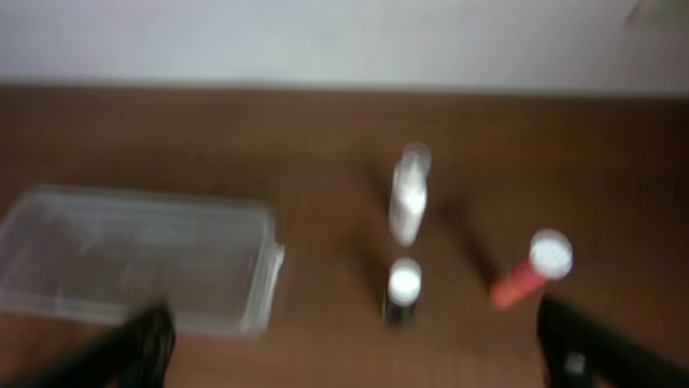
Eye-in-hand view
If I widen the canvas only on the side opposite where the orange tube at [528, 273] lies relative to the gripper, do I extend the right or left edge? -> left
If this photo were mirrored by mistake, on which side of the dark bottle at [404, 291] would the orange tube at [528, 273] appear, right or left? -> left
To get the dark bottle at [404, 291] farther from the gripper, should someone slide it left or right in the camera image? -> right
